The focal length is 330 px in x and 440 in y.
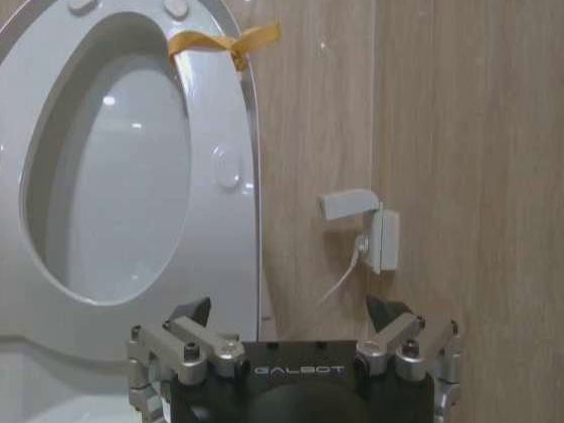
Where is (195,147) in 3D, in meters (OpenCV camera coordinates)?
(-0.109, -0.061, 0.405)

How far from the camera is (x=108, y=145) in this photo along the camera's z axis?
45.6 cm

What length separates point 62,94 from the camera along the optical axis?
0.422 m

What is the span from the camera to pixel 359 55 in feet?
2.535

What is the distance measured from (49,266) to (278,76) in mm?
546

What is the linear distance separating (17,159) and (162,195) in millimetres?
170

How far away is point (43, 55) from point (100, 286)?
242 mm

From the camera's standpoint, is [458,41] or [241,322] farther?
[458,41]

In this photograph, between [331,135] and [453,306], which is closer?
[453,306]

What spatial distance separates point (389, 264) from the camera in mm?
665

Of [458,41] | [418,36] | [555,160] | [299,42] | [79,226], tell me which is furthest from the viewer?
[299,42]

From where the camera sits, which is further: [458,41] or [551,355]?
[458,41]

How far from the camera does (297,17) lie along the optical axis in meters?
0.770

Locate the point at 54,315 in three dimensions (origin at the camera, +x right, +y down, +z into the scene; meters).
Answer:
(-0.263, 0.091, 0.367)

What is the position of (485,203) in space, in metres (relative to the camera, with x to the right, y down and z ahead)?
(0.292, -0.009, 0.464)

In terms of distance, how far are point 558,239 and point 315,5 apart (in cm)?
62.1

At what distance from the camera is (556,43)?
1.158 ft

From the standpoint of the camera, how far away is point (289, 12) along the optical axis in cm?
76.9

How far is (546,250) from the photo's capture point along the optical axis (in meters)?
0.367

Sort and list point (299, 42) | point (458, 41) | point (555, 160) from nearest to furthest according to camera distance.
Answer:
point (555, 160) → point (458, 41) → point (299, 42)

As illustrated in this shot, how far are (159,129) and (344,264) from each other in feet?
1.577

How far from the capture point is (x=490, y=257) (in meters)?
0.454

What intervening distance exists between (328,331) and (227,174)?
18.74 inches
